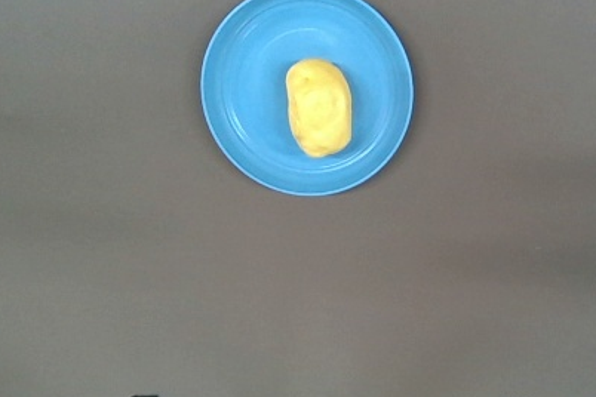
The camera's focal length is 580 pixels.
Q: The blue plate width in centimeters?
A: ~19.9 cm
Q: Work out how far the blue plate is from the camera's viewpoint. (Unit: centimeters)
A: ~53.2 cm
